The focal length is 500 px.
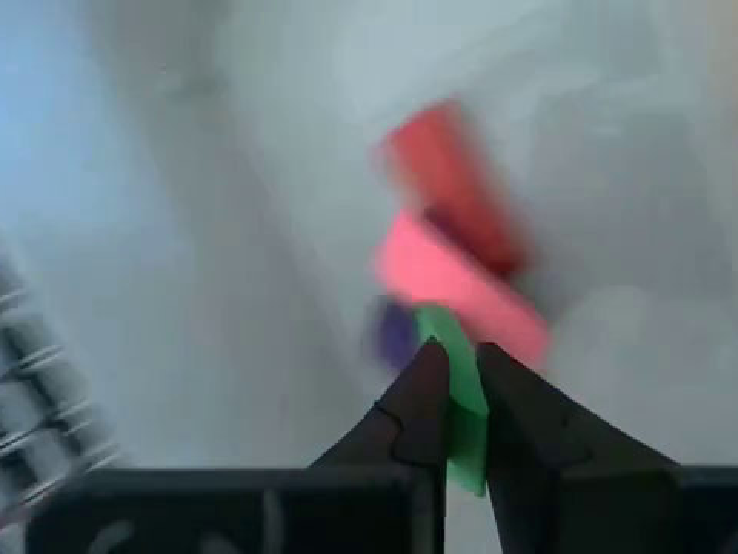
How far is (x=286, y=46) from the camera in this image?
0.497ft

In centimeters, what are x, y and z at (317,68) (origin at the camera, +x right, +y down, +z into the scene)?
(-1.5, -6.2, 14.9)

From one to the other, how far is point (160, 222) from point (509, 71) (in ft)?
0.333

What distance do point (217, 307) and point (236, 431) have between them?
0.036m

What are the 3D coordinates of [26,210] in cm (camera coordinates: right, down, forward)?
(-8.1, -1.6, 12.5)

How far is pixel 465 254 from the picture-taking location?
124 millimetres

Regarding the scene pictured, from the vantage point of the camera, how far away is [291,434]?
15.6 centimetres

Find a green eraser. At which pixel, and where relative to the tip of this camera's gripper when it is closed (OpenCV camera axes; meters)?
[458,434], offset (-0.005, 0.008, -0.022)

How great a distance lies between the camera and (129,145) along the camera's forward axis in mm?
140

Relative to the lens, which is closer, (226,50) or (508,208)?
(508,208)

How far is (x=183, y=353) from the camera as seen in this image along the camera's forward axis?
0.463ft

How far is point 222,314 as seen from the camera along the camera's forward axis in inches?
5.92

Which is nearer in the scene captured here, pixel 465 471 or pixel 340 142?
pixel 465 471

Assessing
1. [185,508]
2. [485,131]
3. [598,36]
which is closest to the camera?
[185,508]

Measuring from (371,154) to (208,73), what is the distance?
58 millimetres

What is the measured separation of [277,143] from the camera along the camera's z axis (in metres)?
0.166

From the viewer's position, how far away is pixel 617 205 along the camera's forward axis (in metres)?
0.116
